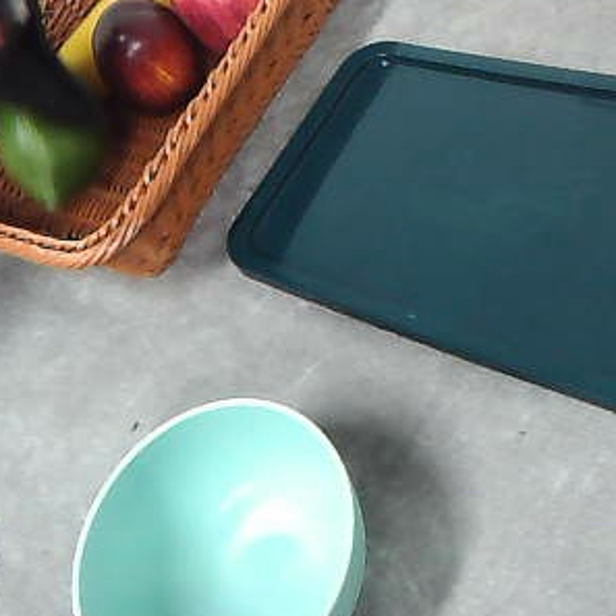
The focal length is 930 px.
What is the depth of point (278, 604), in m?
0.387
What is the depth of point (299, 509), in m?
0.408
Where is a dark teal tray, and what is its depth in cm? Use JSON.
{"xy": [536, 222], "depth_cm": 43.6}
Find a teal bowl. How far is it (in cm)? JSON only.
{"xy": [214, 550], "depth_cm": 40.8}
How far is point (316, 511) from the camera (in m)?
0.404
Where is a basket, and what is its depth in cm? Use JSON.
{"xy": [183, 127], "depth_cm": 48.0}
